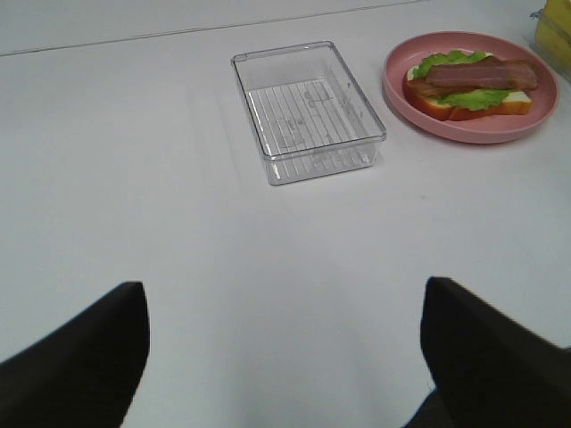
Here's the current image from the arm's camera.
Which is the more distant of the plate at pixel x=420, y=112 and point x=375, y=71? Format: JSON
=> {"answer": "point x=375, y=71"}
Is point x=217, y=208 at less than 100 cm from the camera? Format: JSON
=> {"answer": true}
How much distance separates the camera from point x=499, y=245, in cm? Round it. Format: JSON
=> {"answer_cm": 42}
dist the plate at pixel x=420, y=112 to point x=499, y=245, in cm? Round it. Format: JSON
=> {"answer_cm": 18}
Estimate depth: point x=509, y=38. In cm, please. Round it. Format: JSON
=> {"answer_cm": 66}
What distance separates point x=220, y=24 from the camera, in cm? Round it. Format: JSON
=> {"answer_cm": 69}
